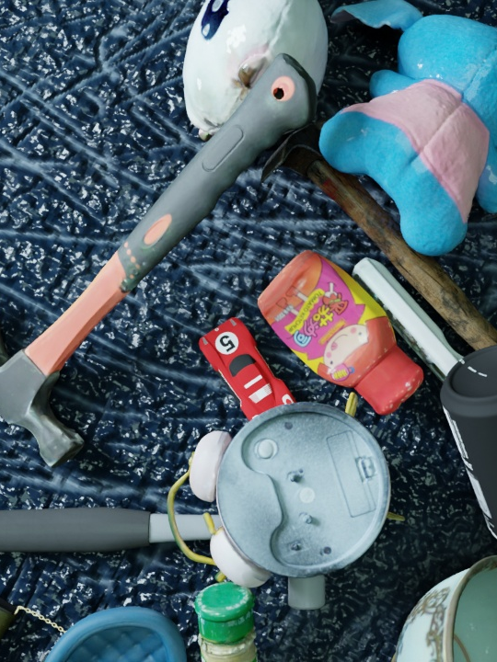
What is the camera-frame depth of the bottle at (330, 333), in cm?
64.0
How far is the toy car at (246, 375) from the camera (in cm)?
64.7
